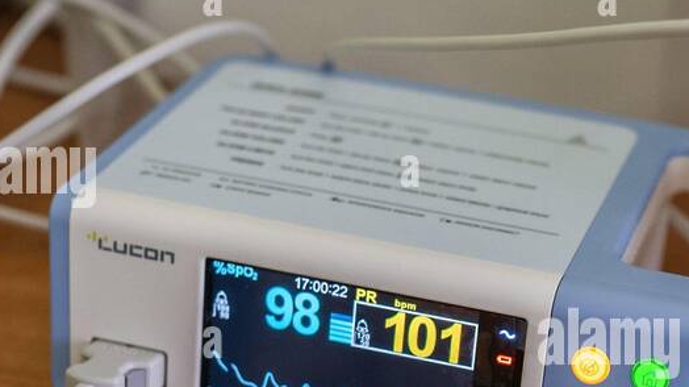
1. Straight-line distance, the printed instruction label at (381, 163) to the surface at (284, 328)? No need to be exact.
approx. 65 millimeters
2. Say the depth of the printed instruction label at (381, 163). No need to be exact.
approx. 637 millimeters
3. The surface at (138, 212) from the surface at (608, 249), distance? No need to be exact.
approx. 135 millimeters
4. Could you check if the surface at (266, 23) is closer to the camera than 300 millimeters? Yes or no?
no
